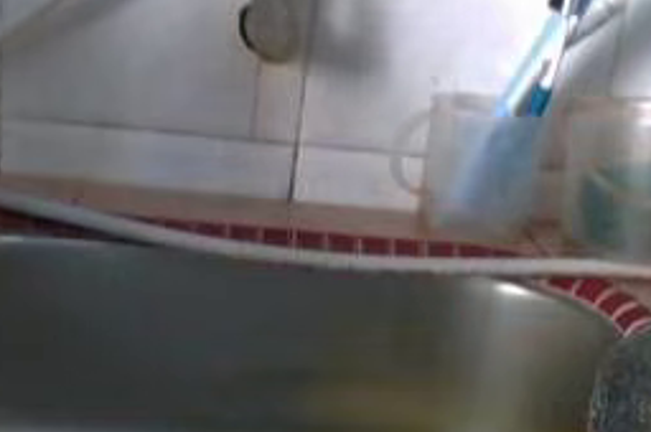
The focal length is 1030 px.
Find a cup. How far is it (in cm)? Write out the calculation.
Pixel: (479, 176)
Endpoints: (453, 235), (477, 95)
Size in the image = √((477 − 453)² + (235 − 95)²) = 142 px
Actual size ≈ 8.5 cm
Distance from the camera = focal length × actual size / size in the image = 1030 × 8.5 / 142 = 61.7 cm
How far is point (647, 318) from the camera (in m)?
0.529
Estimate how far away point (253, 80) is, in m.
0.644
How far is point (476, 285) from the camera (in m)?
0.588
